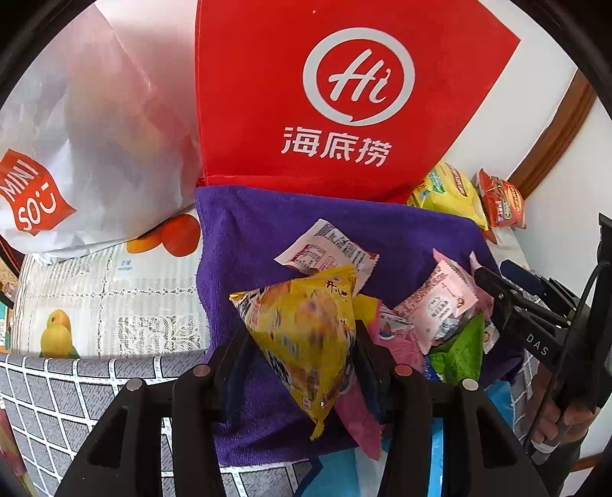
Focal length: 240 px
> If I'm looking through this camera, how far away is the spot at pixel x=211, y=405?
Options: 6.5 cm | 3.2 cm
6.5 cm
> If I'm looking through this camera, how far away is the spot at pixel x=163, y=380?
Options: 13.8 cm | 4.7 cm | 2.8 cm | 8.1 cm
13.8 cm
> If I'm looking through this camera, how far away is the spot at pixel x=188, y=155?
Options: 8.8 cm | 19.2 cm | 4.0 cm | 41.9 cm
19.2 cm
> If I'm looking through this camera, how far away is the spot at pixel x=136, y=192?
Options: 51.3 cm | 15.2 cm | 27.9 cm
15.2 cm
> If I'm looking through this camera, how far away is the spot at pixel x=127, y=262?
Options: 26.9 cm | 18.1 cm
18.1 cm
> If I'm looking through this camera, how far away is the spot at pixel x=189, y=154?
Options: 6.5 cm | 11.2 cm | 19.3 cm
19.3 cm
